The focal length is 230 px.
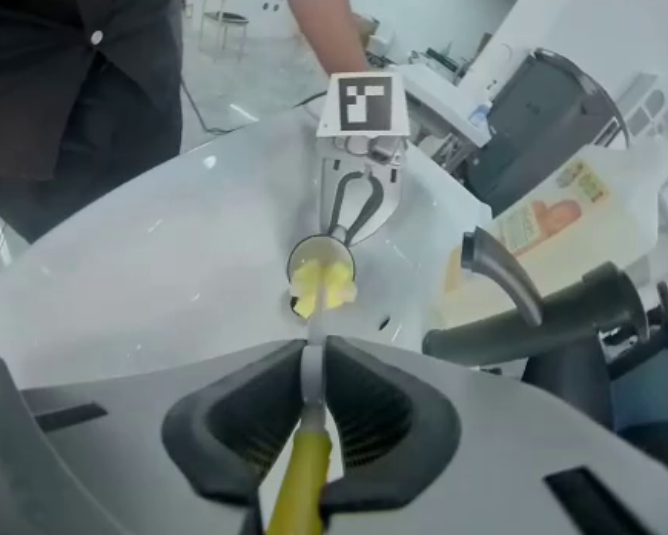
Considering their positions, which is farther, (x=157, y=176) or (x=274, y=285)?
(x=274, y=285)

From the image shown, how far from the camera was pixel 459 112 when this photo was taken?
0.74 metres

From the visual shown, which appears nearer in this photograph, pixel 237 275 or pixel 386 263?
pixel 237 275

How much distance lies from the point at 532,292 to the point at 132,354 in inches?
14.92

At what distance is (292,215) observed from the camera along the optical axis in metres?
0.36

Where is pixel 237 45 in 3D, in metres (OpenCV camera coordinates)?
(-1.090, -2.479, 1.780)

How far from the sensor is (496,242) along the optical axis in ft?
0.44

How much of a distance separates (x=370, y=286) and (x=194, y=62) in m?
2.62

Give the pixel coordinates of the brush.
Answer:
(292, 511)

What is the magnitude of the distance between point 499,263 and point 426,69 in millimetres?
1471

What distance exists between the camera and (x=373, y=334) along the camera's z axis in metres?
0.27

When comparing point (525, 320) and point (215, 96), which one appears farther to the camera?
point (215, 96)

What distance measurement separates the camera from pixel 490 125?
1.17 meters

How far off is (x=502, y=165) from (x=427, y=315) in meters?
1.33

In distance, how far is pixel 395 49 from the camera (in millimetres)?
3191

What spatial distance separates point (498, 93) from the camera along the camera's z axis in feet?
3.66

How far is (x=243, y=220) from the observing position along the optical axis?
1.019 ft

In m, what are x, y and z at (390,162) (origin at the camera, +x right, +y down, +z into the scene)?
(0.063, -0.113, 0.233)
